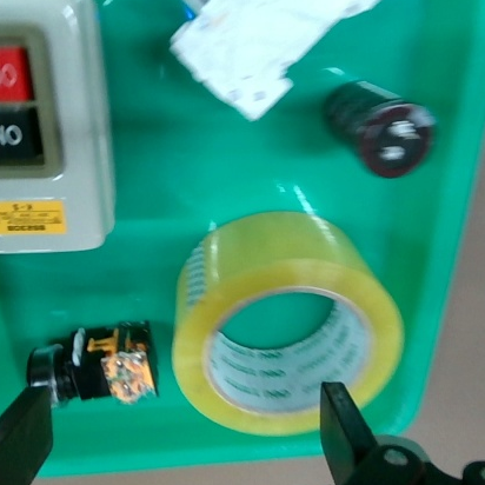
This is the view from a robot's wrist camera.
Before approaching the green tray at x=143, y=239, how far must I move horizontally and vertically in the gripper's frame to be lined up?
To center the green tray at x=143, y=239 on the tool axis, the gripper moves 2.9 centimetres left and 4.5 centimetres up.
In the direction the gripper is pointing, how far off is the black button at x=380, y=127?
Ignoring sideways offset, the black button at x=380, y=127 is ahead of the fingertips along the gripper's pointing direction by 1.6 centimetres.
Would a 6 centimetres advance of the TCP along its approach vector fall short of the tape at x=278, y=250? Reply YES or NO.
NO
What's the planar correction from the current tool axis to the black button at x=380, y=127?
To center the black button at x=380, y=127 on the tool axis, the gripper moves 7.2 centimetres right and 9.6 centimetres up.
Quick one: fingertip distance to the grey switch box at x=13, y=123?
The grey switch box at x=13, y=123 is located 11.4 centimetres from the end effector's fingertips.
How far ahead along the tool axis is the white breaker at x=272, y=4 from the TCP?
Looking down the gripper's axis, the fingertips are behind the white breaker at x=272, y=4 by 1.2 centimetres.
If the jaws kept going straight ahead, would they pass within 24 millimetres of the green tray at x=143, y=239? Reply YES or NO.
NO
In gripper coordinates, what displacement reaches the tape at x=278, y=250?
Measured from the fingertips in the gripper's frame, the tape at x=278, y=250 lies 3.8 centimetres right, 4.5 centimetres up and 4.7 centimetres forward.
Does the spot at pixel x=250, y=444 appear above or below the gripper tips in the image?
In the image, the spot at pixel x=250, y=444 is below the gripper tips.
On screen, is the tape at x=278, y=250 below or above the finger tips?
The tape at x=278, y=250 appears above the finger tips in the picture.
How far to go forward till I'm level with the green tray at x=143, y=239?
Along where the gripper points, the separation between its tips and the green tray at x=143, y=239 is 8.2 centimetres.
